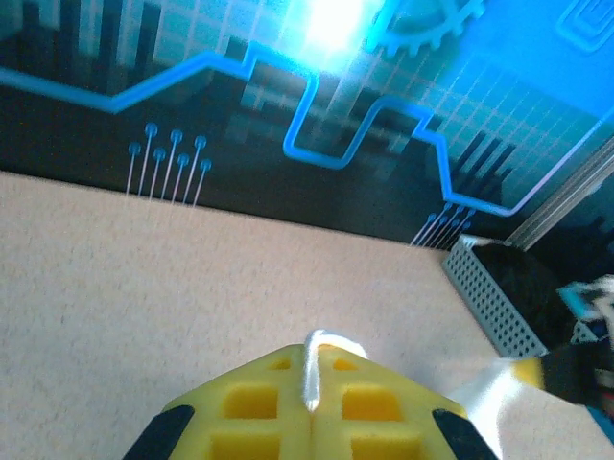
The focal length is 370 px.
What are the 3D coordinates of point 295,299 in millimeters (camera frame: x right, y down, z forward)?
(-18, 112, 600)

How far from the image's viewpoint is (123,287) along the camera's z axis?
0.488m

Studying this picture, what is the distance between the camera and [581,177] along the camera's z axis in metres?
0.812

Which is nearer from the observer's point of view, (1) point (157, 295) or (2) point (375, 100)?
(1) point (157, 295)

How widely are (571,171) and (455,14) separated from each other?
496mm

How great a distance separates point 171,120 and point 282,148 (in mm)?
179

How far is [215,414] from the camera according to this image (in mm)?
62

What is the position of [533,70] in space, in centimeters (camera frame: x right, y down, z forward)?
(38.6, -27.1, 62.9)

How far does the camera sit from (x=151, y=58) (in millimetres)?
493

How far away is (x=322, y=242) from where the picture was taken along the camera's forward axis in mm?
739

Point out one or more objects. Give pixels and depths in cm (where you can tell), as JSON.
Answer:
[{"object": "shirt", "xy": [324, 340]}, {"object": "grey perforated bin", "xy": [489, 297], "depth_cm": 73.4}]

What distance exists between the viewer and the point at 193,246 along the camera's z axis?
59.2cm

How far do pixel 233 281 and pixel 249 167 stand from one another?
198 millimetres

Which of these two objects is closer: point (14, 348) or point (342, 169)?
point (14, 348)

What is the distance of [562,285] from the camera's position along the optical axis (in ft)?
2.728

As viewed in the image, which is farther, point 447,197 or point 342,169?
point 447,197

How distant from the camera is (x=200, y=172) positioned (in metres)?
0.625

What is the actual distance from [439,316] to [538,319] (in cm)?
22.5
